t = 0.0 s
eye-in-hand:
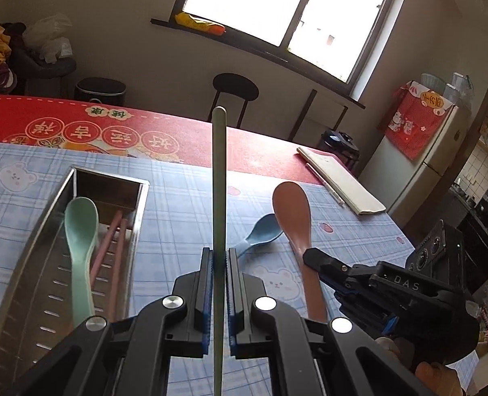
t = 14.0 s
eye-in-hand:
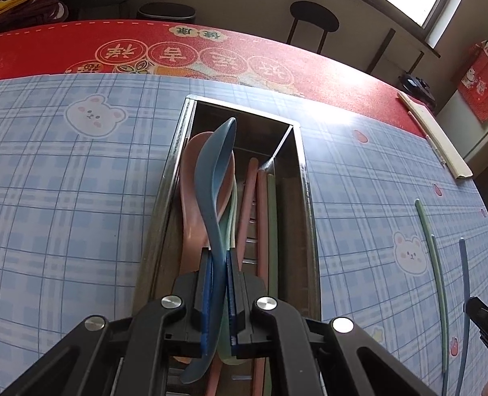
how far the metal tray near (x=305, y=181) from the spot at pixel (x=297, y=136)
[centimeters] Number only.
5
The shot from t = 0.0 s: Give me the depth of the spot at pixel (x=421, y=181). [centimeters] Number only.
151
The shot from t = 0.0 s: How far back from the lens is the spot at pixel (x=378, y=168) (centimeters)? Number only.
178
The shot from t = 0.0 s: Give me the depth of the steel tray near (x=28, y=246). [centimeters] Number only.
14
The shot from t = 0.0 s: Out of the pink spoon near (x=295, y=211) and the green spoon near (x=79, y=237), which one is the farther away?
pink spoon
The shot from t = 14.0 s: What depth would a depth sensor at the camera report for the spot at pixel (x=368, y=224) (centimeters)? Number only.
23
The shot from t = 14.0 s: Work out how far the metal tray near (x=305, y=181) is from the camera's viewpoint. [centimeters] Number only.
17
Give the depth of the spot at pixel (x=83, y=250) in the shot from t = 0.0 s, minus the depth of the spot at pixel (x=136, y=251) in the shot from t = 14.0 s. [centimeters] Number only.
4
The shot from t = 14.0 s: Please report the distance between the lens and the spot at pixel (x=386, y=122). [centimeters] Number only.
38
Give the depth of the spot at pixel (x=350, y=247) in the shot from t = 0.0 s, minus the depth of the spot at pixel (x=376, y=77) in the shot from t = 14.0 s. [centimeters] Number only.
-88
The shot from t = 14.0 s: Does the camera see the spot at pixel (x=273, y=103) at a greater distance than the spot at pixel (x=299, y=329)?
Yes.
